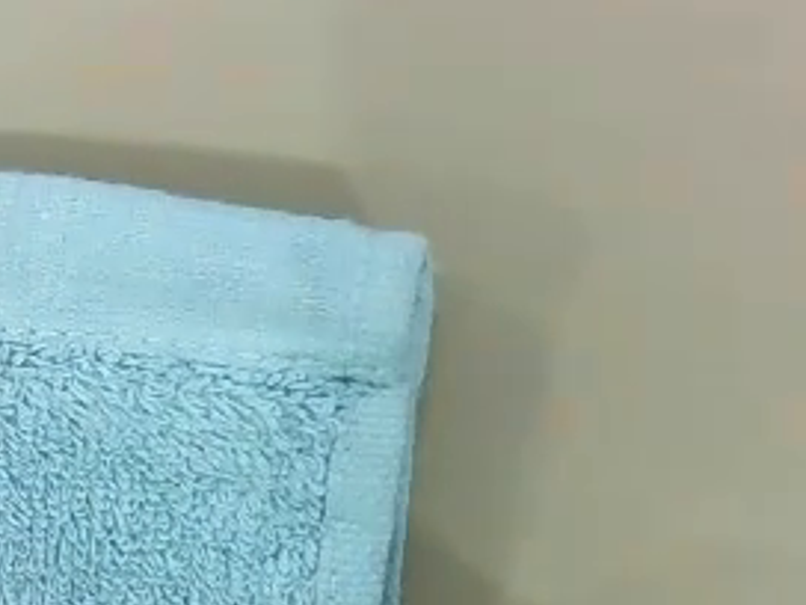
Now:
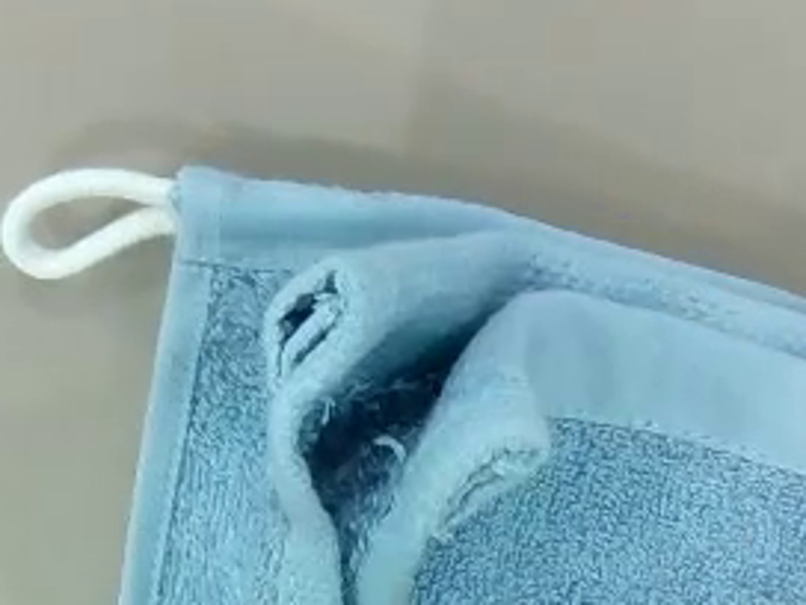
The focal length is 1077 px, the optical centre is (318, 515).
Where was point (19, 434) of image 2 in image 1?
out of view
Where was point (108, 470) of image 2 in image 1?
out of view
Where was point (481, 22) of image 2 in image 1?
out of view
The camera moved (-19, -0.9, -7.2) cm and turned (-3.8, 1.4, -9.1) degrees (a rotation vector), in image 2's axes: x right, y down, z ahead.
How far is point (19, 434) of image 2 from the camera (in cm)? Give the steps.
Same point in image 1: out of view, so can't triangulate
Depth ≈ 20.8 cm
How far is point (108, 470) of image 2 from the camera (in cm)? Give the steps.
Same point in image 1: out of view, so can't triangulate
Depth ≈ 21.0 cm
